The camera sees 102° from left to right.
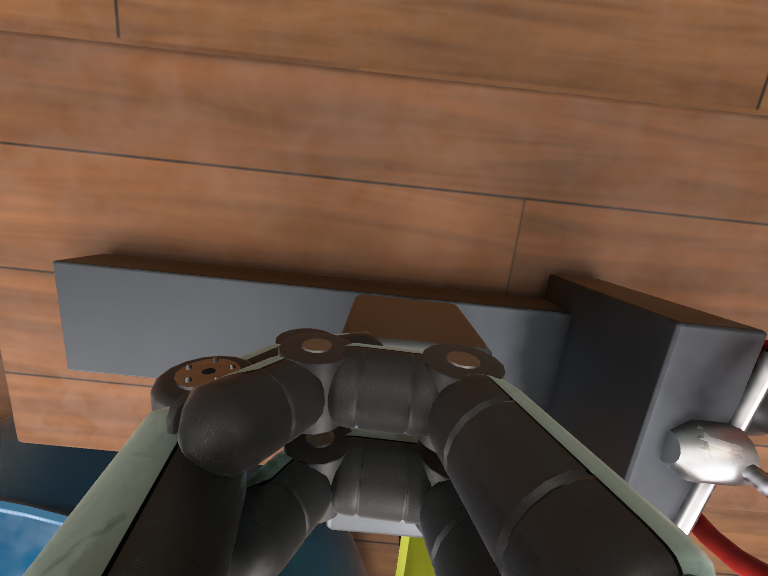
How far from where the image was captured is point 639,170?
0.34 m

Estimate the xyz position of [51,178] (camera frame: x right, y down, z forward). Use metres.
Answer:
(-0.369, -0.122, 0.349)

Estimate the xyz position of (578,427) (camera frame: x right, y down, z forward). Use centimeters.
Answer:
(17.9, 12.8, 28.9)

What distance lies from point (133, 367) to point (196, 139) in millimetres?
253

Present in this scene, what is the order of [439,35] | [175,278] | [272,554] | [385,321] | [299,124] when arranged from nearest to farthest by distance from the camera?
[272,554], [385,321], [175,278], [299,124], [439,35]

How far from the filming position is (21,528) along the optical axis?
82.4 centimetres

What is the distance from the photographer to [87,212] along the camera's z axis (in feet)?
1.17

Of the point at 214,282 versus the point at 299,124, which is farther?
the point at 299,124

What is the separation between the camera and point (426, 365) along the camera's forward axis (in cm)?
8.4

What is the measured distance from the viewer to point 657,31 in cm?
56.7

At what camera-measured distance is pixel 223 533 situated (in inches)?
2.26

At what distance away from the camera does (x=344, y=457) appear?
9.2cm

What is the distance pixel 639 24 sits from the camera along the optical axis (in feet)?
1.85

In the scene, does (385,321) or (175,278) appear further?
(175,278)

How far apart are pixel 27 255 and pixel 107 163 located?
0.15m

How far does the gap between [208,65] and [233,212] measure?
147 millimetres

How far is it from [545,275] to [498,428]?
1.155 feet

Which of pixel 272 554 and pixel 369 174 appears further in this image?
pixel 369 174

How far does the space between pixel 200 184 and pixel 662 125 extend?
50.0 centimetres

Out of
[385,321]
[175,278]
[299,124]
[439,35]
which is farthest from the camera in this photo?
[439,35]

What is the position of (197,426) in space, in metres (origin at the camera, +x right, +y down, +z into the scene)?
(-0.037, 0.027, 0.062)

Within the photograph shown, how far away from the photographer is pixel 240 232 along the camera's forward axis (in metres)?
0.36

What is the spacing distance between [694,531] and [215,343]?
1.460ft
